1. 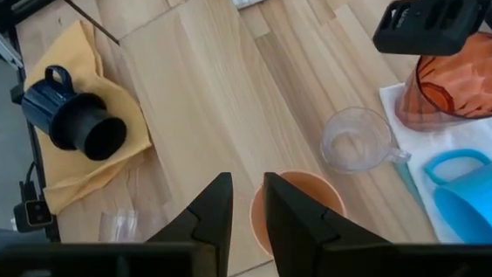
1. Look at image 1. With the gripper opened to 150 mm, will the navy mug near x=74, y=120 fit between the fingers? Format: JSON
{"result": true}
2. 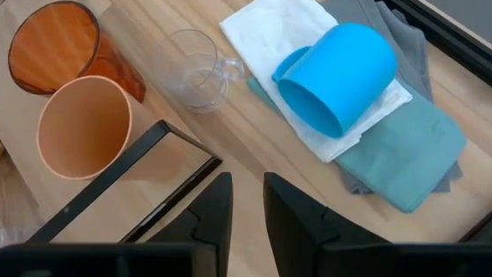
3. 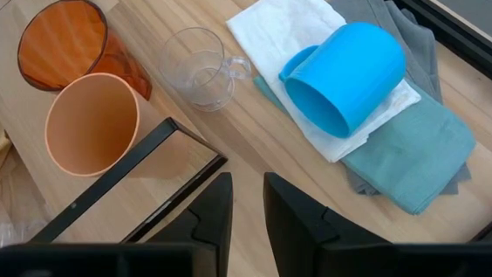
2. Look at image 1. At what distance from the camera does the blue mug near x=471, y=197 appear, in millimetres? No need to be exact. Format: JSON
{"result_mm": 269}
